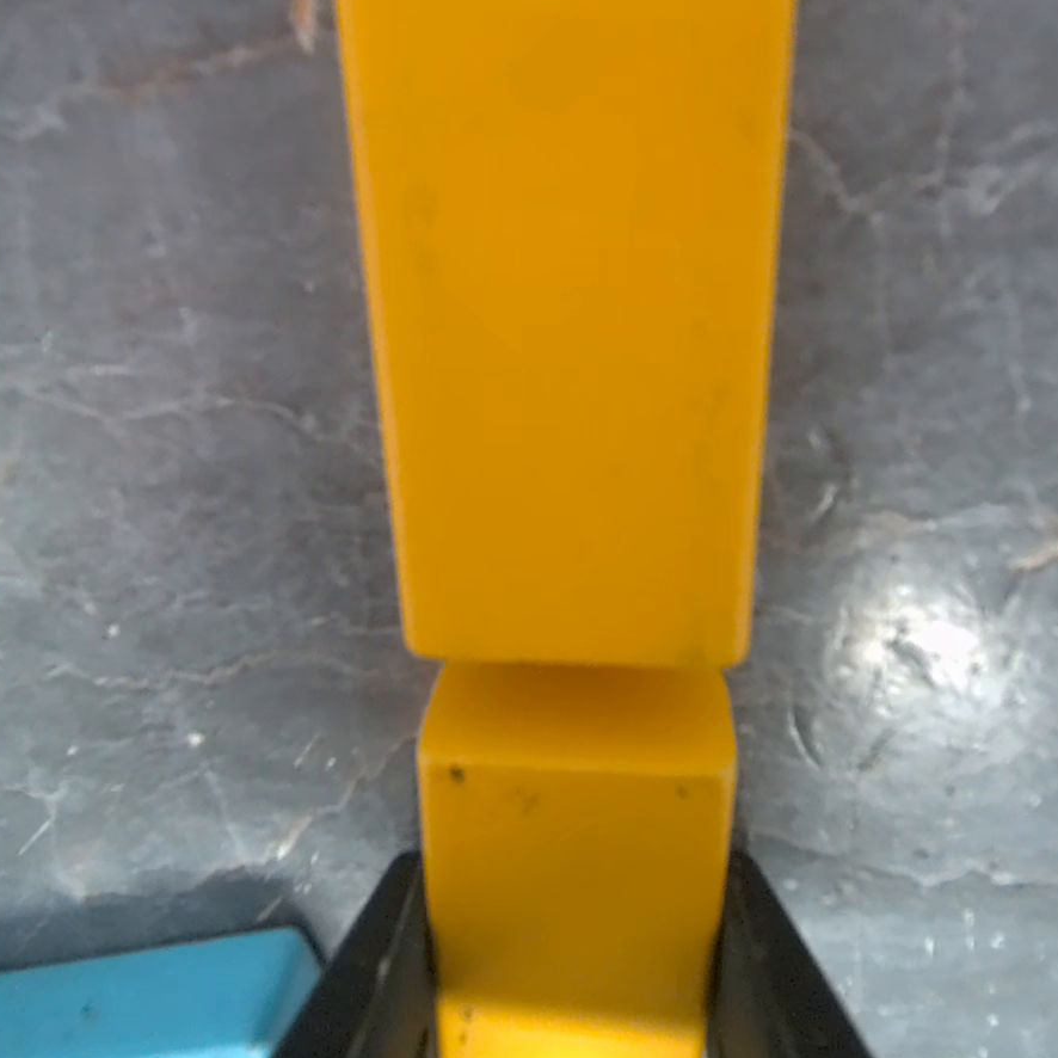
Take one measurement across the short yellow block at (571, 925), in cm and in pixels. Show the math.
Real span ≈ 2.9 cm
Opposite edges: (431, 921), (717, 931)
Apparent span = √((717 − 431)² + (931 − 921)²) = 286 px
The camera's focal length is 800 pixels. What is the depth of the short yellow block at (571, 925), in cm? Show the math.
Distance from the camera = focal length × real span / apparent span = 800 × 2.9 / 286 = 8.1 cm
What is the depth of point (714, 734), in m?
0.07
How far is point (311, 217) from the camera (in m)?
0.07
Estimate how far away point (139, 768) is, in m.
0.10
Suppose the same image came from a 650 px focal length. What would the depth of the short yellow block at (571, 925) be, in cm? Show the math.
Distance from the camera = focal length × real span / apparent span = 650 × 2.9 / 286 = 6.6 cm
